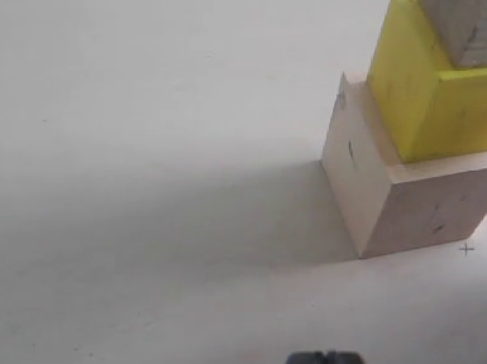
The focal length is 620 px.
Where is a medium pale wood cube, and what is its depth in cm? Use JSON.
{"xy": [397, 205], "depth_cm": 33.5}
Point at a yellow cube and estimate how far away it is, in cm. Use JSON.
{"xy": [443, 110], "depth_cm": 29.5}
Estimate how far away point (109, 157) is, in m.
0.386
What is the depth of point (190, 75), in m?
0.437
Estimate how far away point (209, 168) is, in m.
0.396
